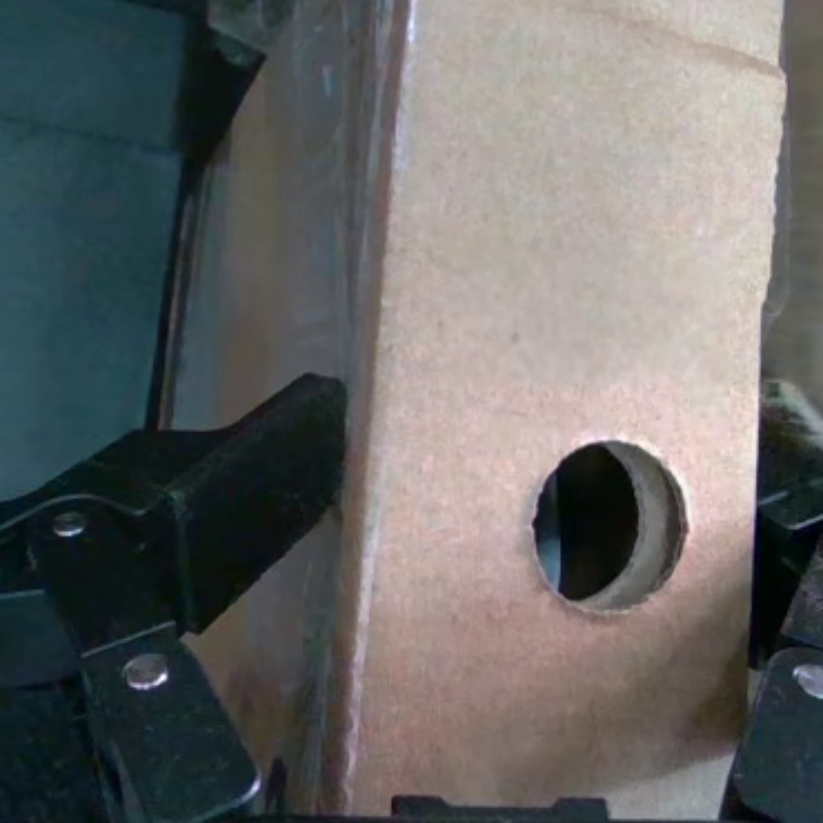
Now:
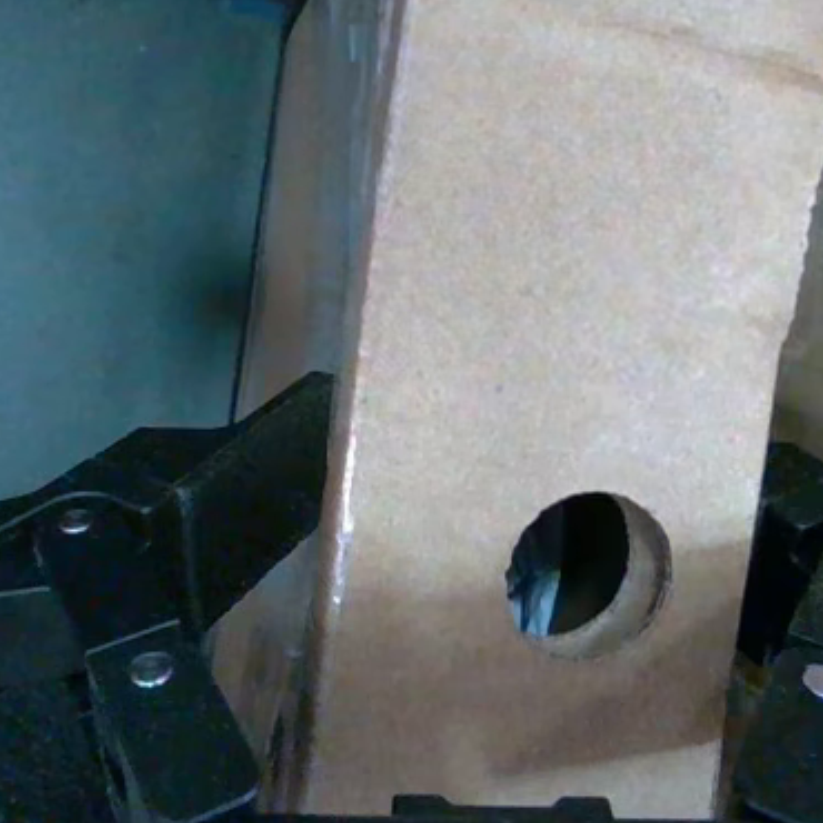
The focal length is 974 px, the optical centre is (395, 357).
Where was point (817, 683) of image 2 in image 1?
on the gripper
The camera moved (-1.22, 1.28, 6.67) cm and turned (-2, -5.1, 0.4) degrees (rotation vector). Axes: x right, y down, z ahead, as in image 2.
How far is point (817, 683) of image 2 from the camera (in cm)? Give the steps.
In image 1: it moves with the camera, so can't triangulate
Estimated depth ~ 8.9 cm
